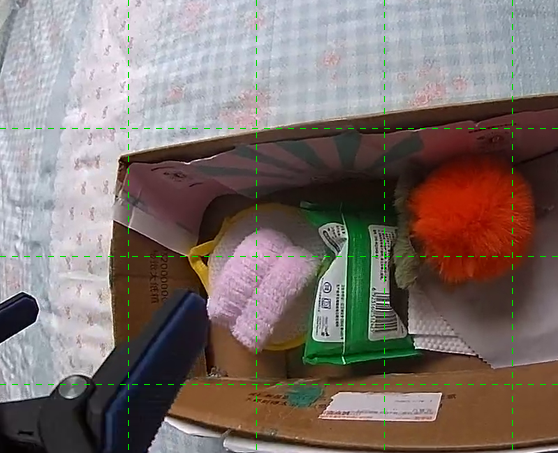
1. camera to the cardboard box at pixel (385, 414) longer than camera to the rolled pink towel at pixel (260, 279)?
No
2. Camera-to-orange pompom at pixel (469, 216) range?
About 0.209 metres
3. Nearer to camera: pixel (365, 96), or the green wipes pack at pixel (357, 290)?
The green wipes pack at pixel (357, 290)
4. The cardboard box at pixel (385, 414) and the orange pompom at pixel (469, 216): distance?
About 0.122 metres
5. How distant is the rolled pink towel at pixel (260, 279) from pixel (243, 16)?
About 0.264 metres
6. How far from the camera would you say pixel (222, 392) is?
About 0.296 metres
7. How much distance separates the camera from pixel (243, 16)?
About 0.389 metres
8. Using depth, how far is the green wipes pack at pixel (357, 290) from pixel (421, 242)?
About 0.051 metres
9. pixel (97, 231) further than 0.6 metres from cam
No
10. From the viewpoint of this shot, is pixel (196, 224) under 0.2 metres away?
No
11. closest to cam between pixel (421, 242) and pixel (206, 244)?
Pixel (421, 242)
